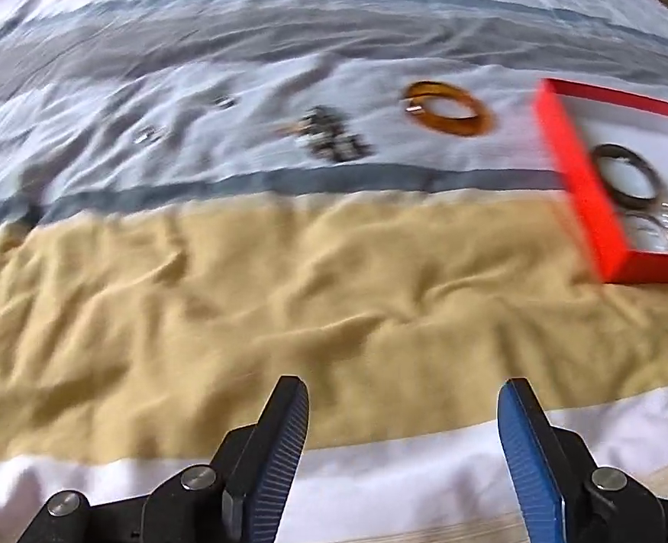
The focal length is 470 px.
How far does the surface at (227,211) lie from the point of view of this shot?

~308 millimetres

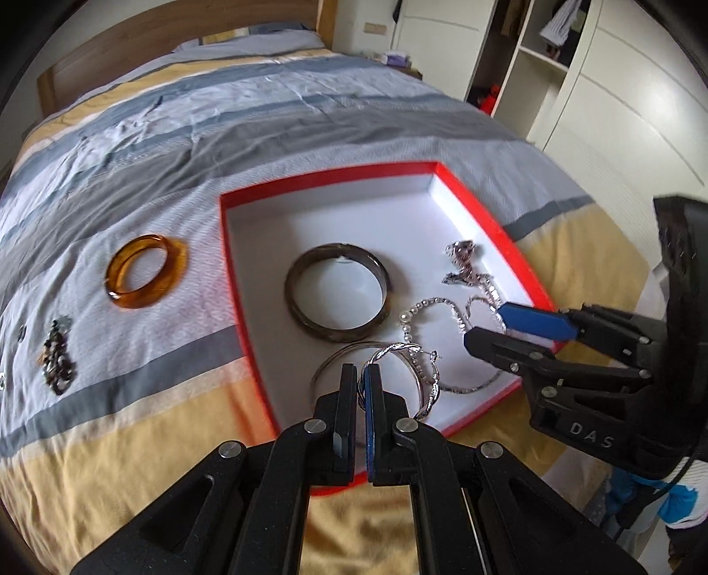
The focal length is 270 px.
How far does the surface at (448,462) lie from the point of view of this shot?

~63 millimetres

